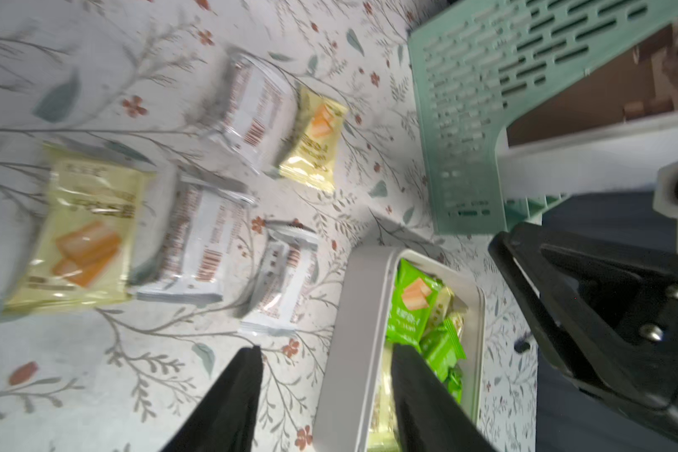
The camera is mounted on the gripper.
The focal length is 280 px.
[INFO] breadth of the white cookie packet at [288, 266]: 4cm.
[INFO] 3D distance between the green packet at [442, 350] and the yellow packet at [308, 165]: 23cm.
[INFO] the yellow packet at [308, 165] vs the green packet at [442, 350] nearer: The yellow packet.
